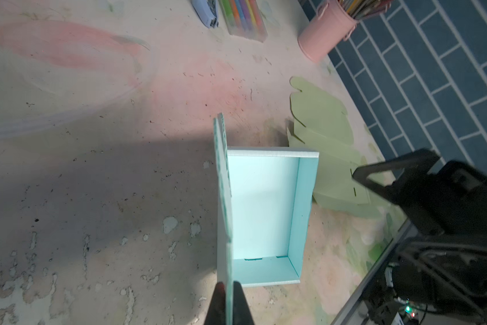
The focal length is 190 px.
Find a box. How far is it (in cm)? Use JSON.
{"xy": [265, 177], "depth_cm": 23.8}
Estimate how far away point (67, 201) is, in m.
0.220
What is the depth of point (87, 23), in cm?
29.4
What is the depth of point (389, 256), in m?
0.440
